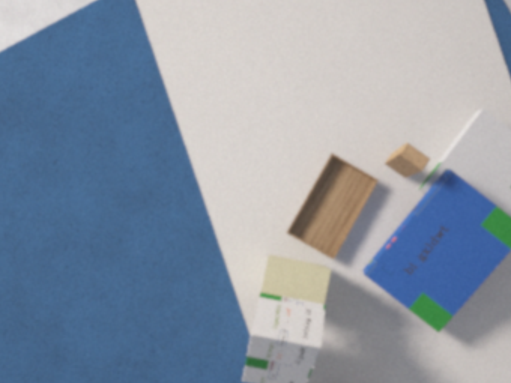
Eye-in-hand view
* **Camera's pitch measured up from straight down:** 5 deg
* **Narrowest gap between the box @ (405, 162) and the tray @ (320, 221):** 1.7 centimeters
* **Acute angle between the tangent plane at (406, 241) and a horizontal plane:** 12 deg
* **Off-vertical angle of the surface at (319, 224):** 90 deg
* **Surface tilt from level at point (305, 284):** 0 deg
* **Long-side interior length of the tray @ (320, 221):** 8.1 centimeters
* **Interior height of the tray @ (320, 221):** 0.8 centimeters
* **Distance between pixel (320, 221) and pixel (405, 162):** 9.6 centimeters
